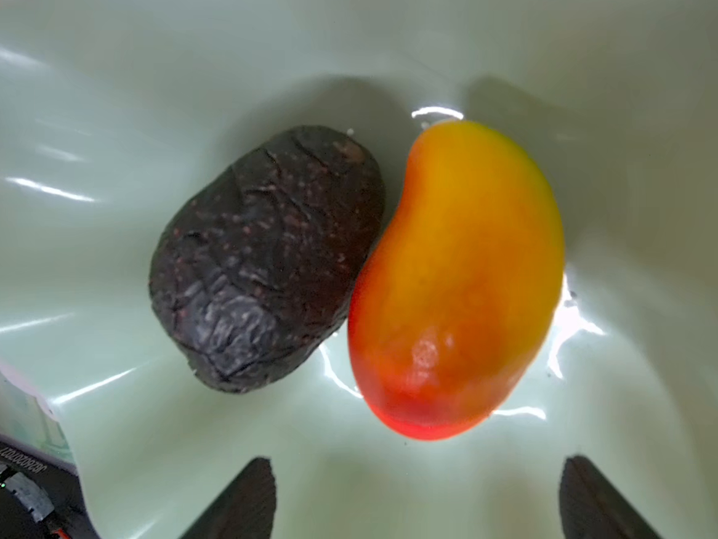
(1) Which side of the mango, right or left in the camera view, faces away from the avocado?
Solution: right
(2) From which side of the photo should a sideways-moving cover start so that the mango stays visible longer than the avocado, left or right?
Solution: left
